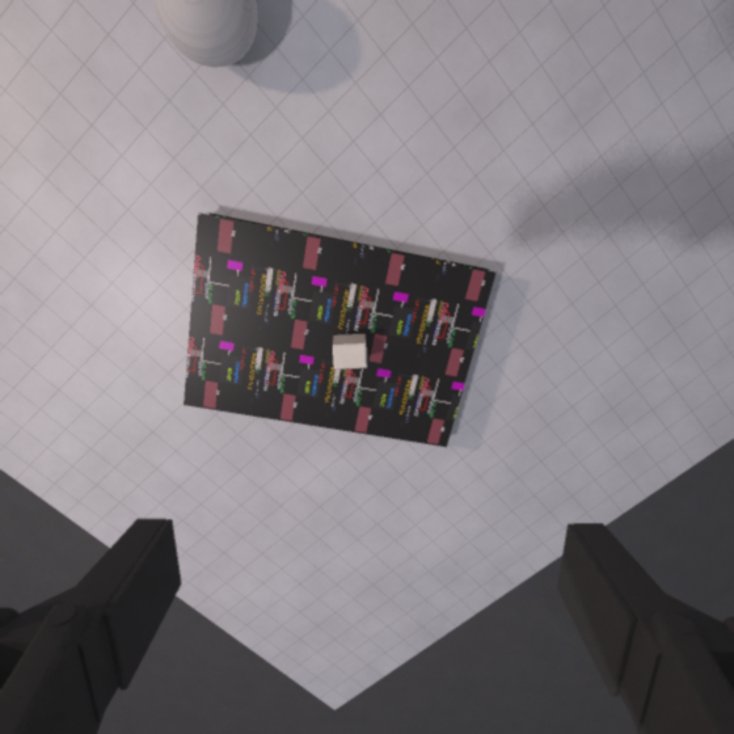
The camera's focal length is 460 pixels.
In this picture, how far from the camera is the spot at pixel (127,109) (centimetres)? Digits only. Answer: 36.1
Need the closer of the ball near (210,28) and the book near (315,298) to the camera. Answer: ball
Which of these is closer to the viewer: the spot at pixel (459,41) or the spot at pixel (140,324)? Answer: spot at pixel (459,41)
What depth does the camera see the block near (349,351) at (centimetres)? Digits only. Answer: 37.4
